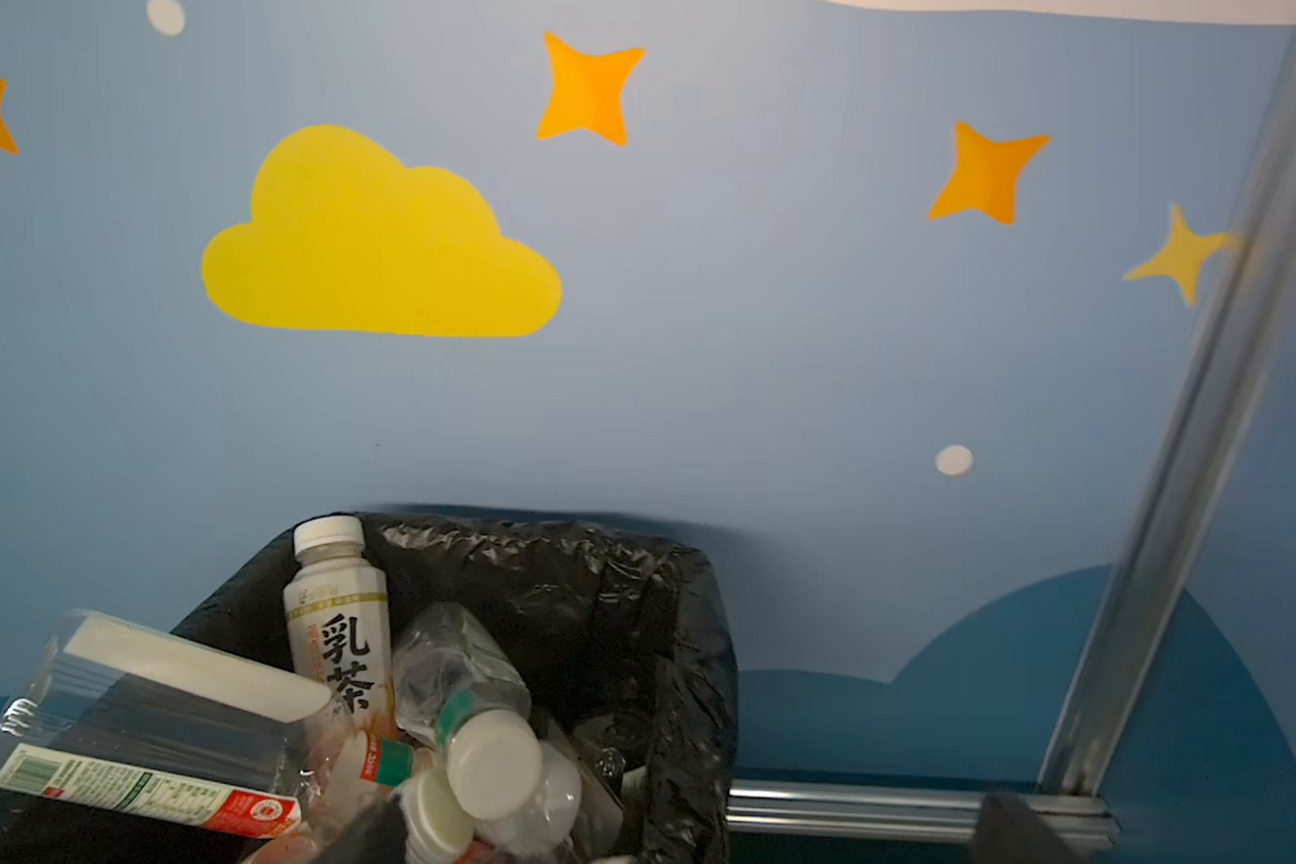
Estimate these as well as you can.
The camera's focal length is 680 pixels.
Which of the white bottle at pixel (x=332, y=598) or the white cap at pixel (x=493, y=761) survives longer if the picture is cropped upward from its bottom? Answer in JSON.
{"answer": "the white bottle"}
If the image is covered over from the top downward, is the white bottle at pixel (x=332, y=598) hidden before the white cap at pixel (x=493, y=761)? Answer in JSON.
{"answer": "yes"}
Bucketing x into two bins where bin 0 is the left half, which does the white bottle at pixel (x=332, y=598) fall in, column 1 or column 0? Answer in JSON.
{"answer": "column 0"}
